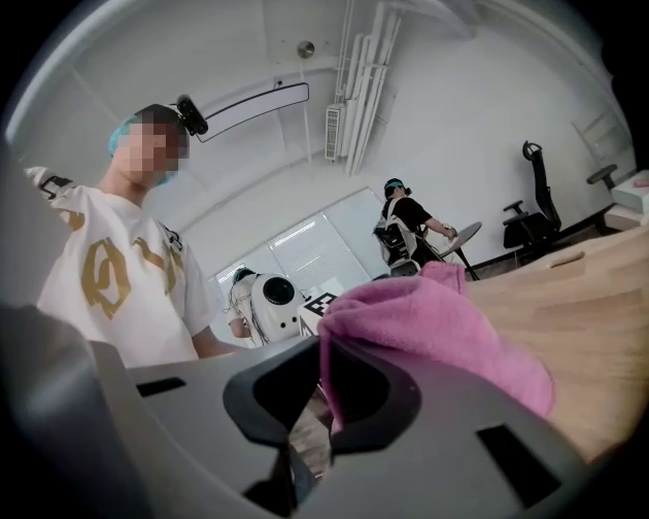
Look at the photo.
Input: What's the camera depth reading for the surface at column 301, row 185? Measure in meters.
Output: Around 2.76 meters.
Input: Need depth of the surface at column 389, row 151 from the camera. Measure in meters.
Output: The surface at column 389, row 151 sits about 2.13 meters away.
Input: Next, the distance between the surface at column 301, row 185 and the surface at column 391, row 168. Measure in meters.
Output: 1.65 meters
